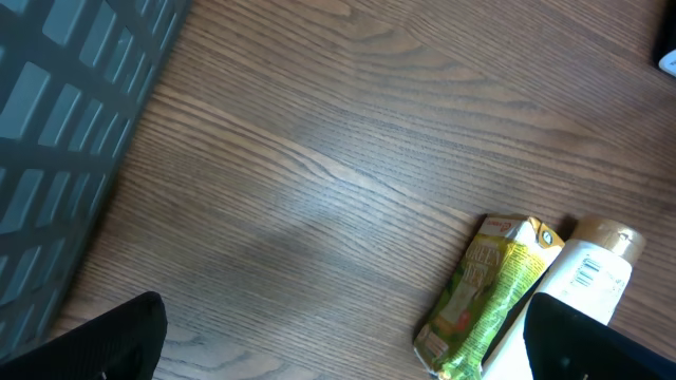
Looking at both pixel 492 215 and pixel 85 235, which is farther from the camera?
pixel 492 215

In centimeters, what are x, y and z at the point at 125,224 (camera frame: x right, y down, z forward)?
(-15.6, 2.4, 24.7)

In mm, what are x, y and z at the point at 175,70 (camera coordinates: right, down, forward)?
(-123, -91, 255)

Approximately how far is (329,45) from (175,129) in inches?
5.35

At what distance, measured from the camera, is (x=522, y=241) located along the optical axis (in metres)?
0.242

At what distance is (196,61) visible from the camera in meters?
0.258

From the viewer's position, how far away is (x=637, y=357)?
6.0 centimetres

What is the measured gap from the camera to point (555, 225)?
310 mm

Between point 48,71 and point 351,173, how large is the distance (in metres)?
0.196

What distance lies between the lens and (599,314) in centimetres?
26.5

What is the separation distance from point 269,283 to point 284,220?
0.164 feet

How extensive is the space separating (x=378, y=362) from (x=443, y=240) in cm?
11.4

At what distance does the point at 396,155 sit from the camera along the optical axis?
0.284 m

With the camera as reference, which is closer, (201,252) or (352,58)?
(201,252)

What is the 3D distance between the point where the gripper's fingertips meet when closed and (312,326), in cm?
19.0

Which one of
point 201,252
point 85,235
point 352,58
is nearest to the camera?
point 85,235

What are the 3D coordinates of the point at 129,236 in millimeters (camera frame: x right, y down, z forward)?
(-153, 33, 248)

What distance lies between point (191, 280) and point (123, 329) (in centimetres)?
19.0

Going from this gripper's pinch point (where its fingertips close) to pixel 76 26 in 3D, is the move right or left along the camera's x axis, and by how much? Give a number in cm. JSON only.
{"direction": "left", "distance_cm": 9.5}

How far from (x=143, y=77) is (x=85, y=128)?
5.7cm

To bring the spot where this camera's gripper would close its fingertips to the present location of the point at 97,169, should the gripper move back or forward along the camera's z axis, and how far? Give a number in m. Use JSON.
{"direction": "forward", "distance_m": 0.094}

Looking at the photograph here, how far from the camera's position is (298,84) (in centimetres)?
27.2

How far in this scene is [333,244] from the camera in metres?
0.274

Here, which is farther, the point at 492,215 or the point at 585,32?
the point at 585,32

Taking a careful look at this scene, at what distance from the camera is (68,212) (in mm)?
175

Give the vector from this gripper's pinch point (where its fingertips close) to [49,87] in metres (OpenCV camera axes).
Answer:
(-0.104, -0.071, 0.027)

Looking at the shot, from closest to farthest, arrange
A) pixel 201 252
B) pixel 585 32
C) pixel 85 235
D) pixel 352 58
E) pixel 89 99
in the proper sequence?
pixel 89 99, pixel 85 235, pixel 201 252, pixel 352 58, pixel 585 32
